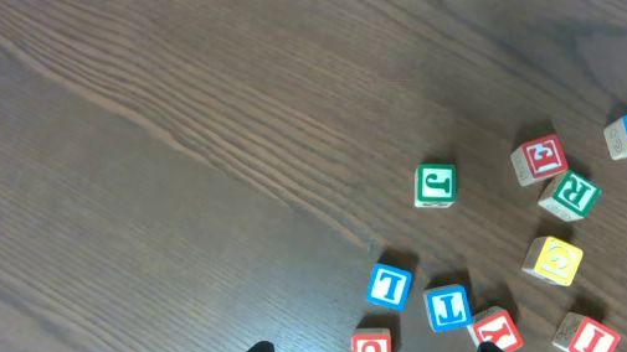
**Question:** Give me the width of the blue block at (390, 279), please.
**Answer:** 1.2 in

**Question:** What distance is there between the blue block at (390, 279) and the cube at (586, 340)?
**Answer:** 6.1 in

